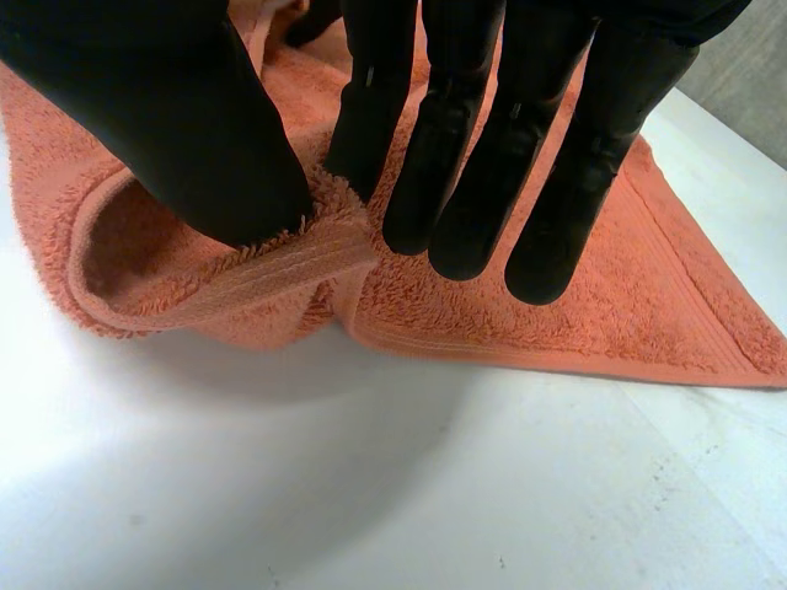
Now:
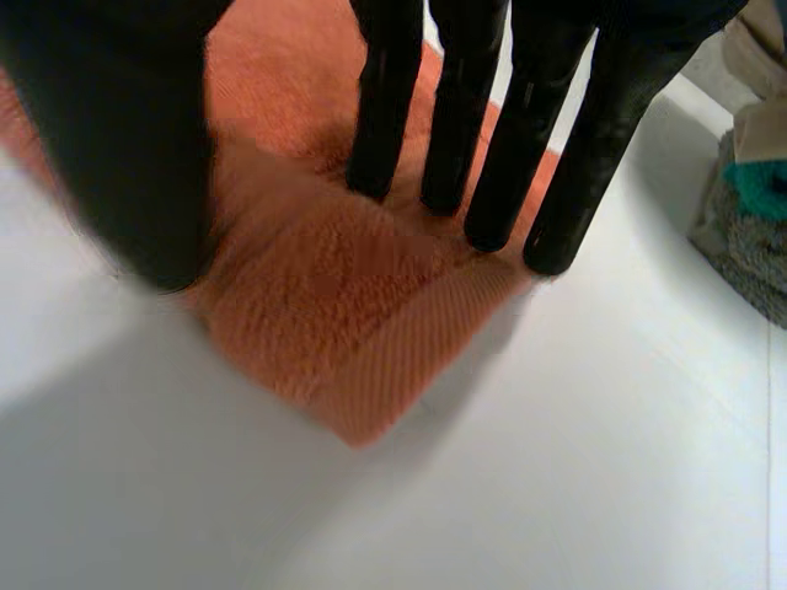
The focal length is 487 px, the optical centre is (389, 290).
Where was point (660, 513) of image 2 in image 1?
out of view
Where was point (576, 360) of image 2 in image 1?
out of view
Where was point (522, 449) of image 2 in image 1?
out of view
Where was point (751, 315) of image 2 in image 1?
out of view
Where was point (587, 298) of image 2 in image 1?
out of view
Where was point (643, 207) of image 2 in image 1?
out of view
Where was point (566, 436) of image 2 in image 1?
out of view
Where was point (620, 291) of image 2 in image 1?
out of view
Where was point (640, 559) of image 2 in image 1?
out of view
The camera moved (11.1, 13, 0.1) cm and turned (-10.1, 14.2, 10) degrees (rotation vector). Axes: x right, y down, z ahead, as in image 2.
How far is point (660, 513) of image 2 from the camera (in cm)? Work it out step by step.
Same point in image 1: out of view, so can't triangulate
Estimated depth ≈ 15.2 cm
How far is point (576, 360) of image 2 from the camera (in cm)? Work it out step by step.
Same point in image 1: out of view, so can't triangulate
Estimated depth ≈ 17.6 cm
